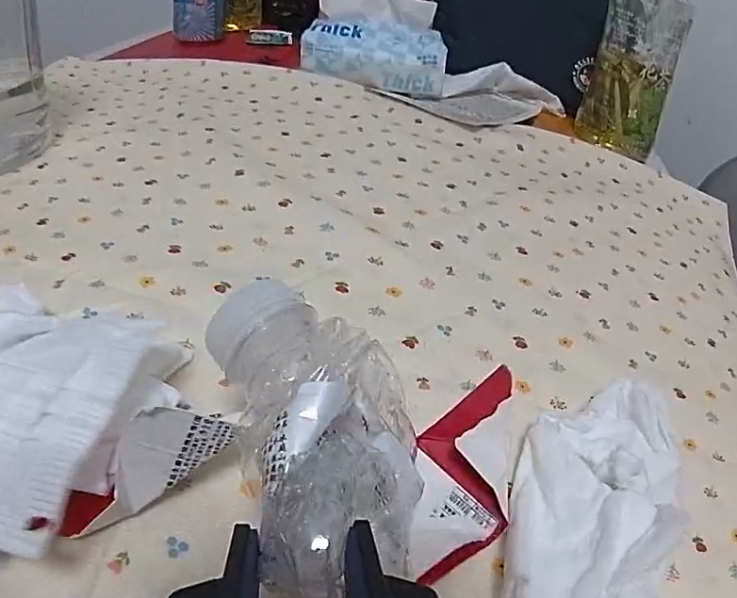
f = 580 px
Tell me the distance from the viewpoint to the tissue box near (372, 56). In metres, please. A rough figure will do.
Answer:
0.52 m
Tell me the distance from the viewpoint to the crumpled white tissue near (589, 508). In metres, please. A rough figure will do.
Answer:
0.18 m
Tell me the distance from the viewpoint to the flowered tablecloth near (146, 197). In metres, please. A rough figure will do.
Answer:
0.32 m
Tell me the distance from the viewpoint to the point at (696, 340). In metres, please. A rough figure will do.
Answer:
0.31 m
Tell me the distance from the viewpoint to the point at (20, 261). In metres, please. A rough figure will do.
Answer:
0.26 m
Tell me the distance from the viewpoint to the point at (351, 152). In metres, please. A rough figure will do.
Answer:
0.42 m
